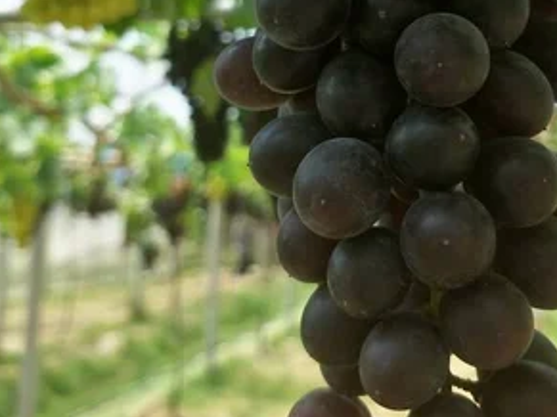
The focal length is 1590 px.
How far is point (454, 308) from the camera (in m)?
0.35
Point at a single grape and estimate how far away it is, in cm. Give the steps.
Pixel: (341, 188)
Edges: (322, 236), (360, 140)
Apparent size = sqrt((360 - 322)^2 + (236 - 140)^2) = 103 px
Real size: about 2.3 cm
Depth = focal length * real size / apparent size = 1590 * 2.3 / 103 = 35.5 cm
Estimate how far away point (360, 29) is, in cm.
36.7
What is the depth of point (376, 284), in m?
0.35
